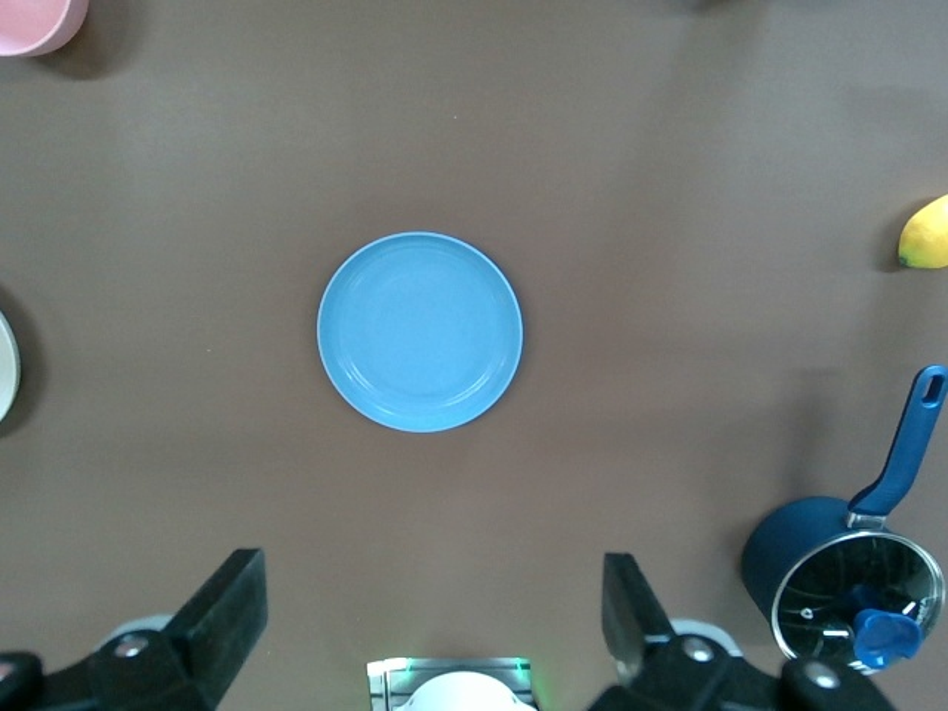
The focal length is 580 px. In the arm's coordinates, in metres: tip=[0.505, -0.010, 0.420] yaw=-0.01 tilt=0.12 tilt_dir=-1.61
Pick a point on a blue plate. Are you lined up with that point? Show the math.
Blue plate: at (419, 325)
Spot straight below the gripper: (463, 320)
Offset right in the picture ≈ -0.043 m
Offset up in the picture ≈ -0.004 m
Picture right, in the arm's axes = (cos(yaw), sin(yaw)) = (cos(-0.01), sin(-0.01)) = (1.000, -0.010)
Picture up, in the arm's axes = (-sin(yaw), cos(yaw)) = (0.010, 1.000)
Move = offset right * picture right + offset up * picture up = -0.043 * (1.000, -0.010) + (-0.004) * (0.010, 1.000) = (-0.043, -0.004) m
Target = tip + move = (0.505, -0.010) + (-0.043, -0.004) = (0.462, -0.014) m
Distance to move = sqrt((-0.043)^2 + (-0.004)^2) = 0.043 m
Lined up (within 0.02 m)? 0.043 >= 0.02, so no
